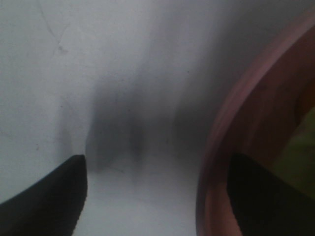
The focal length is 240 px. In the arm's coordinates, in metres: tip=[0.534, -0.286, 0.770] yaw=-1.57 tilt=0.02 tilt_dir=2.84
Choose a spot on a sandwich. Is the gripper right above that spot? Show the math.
Sandwich: at (300, 158)
Spot straight below the gripper: (157, 158)
Gap right in the picture ≈ 0.060 m
Gap up in the picture ≈ 0.016 m
Picture right, in the arm's axes = (cos(yaw), sin(yaw)) = (cos(-1.57), sin(-1.57)) = (0.001, -1.000)
Picture up, in the arm's axes = (-sin(yaw), cos(yaw)) = (1.000, 0.001)
Move = gap right × picture right + gap up × picture up = 0.060 × (0.001, -1.000) + 0.016 × (1.000, 0.001) = (0.016, -0.060) m
New position = tip + move = (0.534, -0.286) + (0.016, -0.060) = (0.550, -0.346) m
Length of the move = √(0.016² + (-0.060)²) = 0.062 m
Lined up (within 0.02 m)? 0.062 ≥ 0.02, so no
